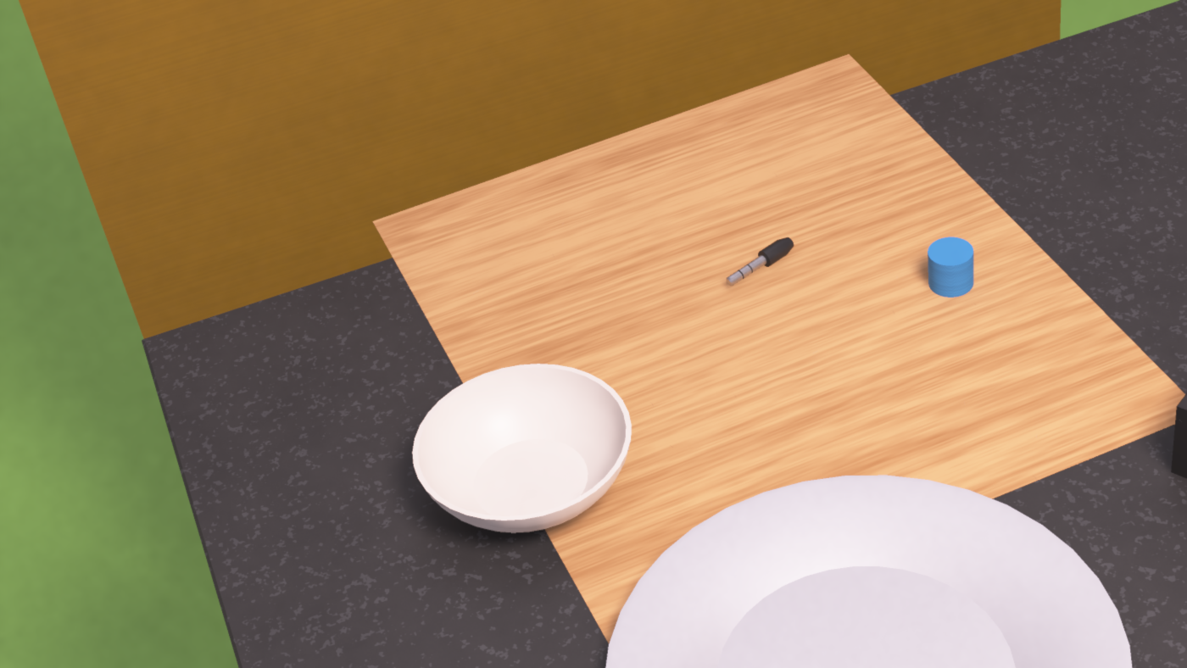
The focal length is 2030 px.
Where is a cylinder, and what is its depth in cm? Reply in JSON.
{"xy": [950, 267], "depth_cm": 120.2}
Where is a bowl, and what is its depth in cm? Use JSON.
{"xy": [523, 447], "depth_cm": 116.3}
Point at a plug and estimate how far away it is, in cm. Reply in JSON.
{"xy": [763, 259], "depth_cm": 125.4}
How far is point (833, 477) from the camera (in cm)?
109.6
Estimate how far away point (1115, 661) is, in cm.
98.2
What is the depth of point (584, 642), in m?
1.054
